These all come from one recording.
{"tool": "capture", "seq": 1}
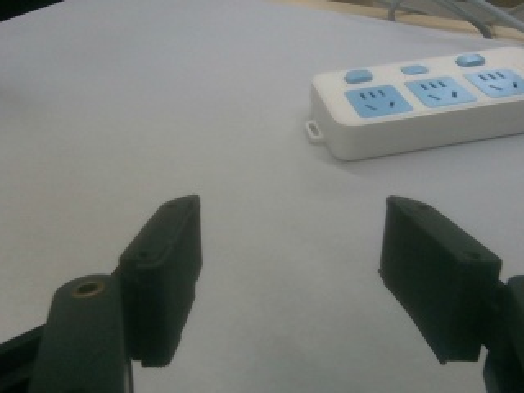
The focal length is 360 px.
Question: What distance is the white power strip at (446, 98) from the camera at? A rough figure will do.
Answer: 22cm

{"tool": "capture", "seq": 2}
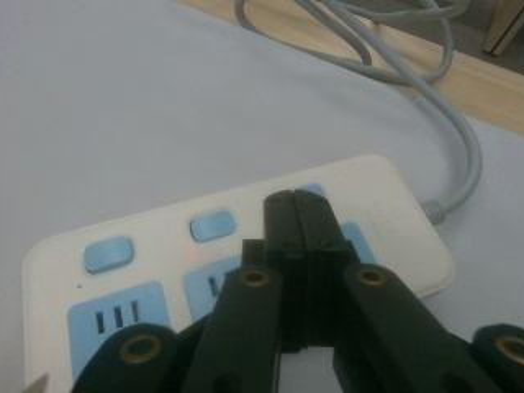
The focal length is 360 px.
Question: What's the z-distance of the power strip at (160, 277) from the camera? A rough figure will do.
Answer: 14cm

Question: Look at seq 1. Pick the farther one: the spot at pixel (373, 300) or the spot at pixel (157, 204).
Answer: The spot at pixel (157, 204)

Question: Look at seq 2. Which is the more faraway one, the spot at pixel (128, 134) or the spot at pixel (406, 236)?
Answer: The spot at pixel (128, 134)

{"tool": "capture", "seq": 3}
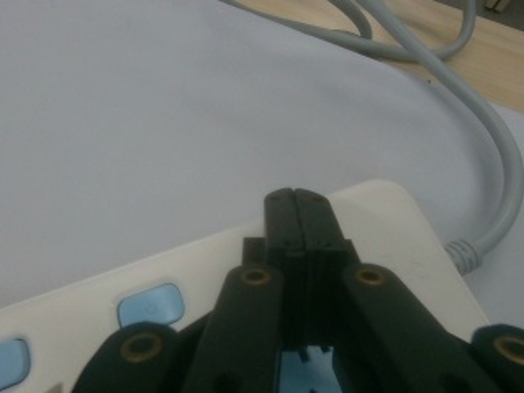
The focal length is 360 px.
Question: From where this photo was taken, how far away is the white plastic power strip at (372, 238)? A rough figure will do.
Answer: 12cm

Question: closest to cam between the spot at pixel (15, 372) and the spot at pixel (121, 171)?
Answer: The spot at pixel (15, 372)

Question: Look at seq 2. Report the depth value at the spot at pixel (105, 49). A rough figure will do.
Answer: 24cm

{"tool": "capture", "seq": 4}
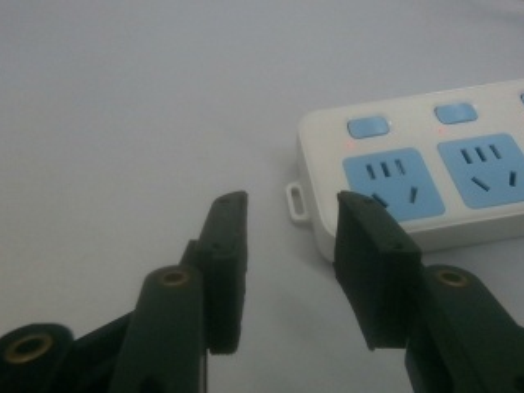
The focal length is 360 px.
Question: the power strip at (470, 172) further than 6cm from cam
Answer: Yes

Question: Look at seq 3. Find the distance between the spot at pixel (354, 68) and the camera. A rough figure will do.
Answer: 19cm

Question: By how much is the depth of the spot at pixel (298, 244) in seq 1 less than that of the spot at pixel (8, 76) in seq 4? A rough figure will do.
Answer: 6cm

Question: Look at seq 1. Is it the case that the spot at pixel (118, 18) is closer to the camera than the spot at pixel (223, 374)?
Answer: No

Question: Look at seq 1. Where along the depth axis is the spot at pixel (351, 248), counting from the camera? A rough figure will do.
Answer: 18cm

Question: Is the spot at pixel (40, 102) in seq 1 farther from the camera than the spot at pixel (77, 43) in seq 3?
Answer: Yes

